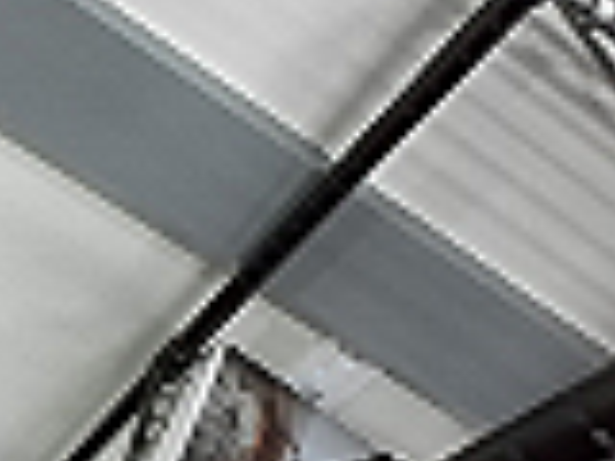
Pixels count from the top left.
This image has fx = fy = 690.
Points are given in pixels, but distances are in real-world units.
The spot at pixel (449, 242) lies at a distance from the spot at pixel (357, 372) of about 17.1 cm.
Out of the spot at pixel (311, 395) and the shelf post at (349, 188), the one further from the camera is the spot at pixel (311, 395).
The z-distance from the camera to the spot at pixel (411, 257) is 60.5 cm.
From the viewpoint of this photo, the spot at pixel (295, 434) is 60.7 cm away.
